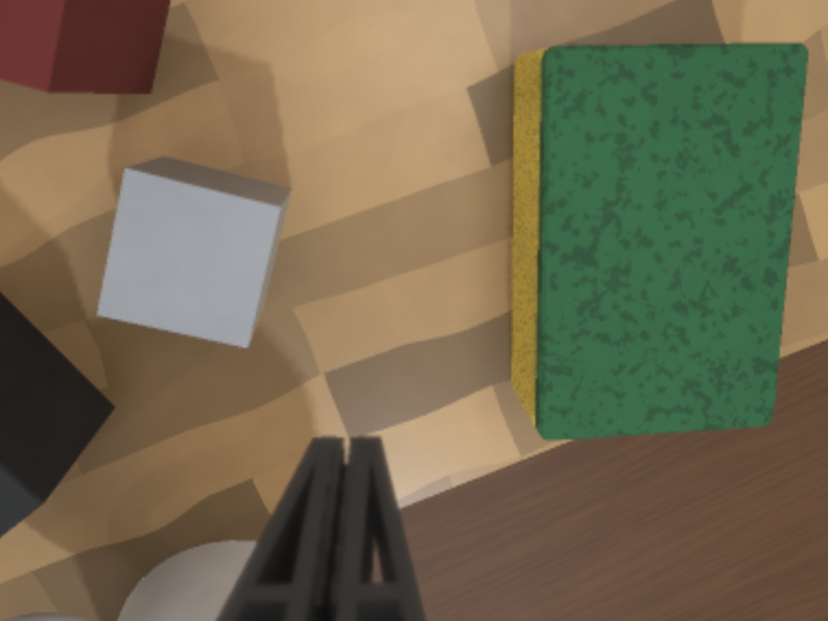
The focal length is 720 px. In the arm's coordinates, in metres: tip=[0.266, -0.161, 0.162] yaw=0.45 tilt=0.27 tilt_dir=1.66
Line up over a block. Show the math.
Block: pixel (193, 250)
Going straight down, the gripper lands at: (347, 272)
Gap right in the picture ≈ -0.036 m
Gap up in the picture ≈ 0.014 m
Picture right, in the arm's axes = (cos(yaw), sin(yaw)) = (cos(0.45), sin(0.45)) = (0.900, 0.435)
Picture up, in the arm's axes = (-sin(yaw), cos(yaw)) = (-0.435, 0.900)
Move = gap right × picture right + gap up × picture up = -0.036 × (0.900, 0.435) + 0.014 × (-0.435, 0.900) = (-0.038, -0.003) m
Goal = tip + move = (0.266, -0.161) + (-0.038, -0.003) = (0.228, -0.164) m
Distance to move = √((-0.038)² + (-0.003)²) = 0.038 m
Already lined up (within 0.02 m)? 0.038 ≥ 0.02, so no
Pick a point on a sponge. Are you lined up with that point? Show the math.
Sponge: pixel (652, 235)
Going straight down, the gripper lands at: (347, 272)
Gap right in the picture ≈ 0.079 m
Gap up in the picture ≈ 0.015 m
Picture right, in the arm's axes = (cos(yaw), sin(yaw)) = (cos(0.45), sin(0.45)) = (0.900, 0.435)
Picture up, in the arm's axes = (-sin(yaw), cos(yaw)) = (-0.435, 0.900)
Move = gap right × picture right + gap up × picture up = 0.079 × (0.900, 0.435) + 0.015 × (-0.435, 0.900) = (0.065, 0.048) m
Goal = tip + move = (0.266, -0.161) + (0.065, 0.048) = (0.331, -0.113) m
Distance to move = √(0.065² + 0.048²) = 0.081 m
Lined up (within 0.02 m)? 0.081 ≥ 0.02, so no
